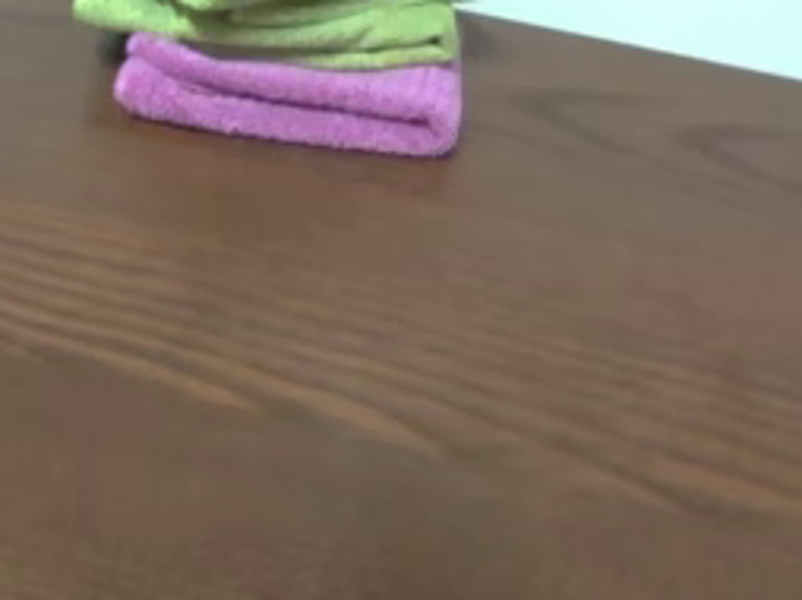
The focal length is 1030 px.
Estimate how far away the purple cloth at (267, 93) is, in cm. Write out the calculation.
Physical size ≈ 15.2 cm
Edges: (117, 78), (460, 113)
Size in pixels = √((460 − 117)² + (113 − 78)²) = 345 px
Distance = focal length × physical size / size in pixels = 1030 × 15.2 / 345 = 45.4 cm
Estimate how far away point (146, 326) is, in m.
0.35
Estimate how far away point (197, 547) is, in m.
0.28
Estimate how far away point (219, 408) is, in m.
0.33
